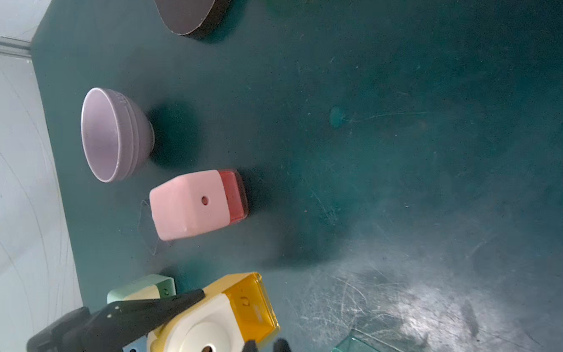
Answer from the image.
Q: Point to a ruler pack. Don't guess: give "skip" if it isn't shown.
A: skip
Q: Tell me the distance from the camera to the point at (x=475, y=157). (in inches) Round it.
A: About 8 inches.
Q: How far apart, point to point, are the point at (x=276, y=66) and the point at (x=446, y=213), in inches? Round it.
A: About 7 inches.
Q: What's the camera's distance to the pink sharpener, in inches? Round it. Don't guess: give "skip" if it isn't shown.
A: About 10 inches.
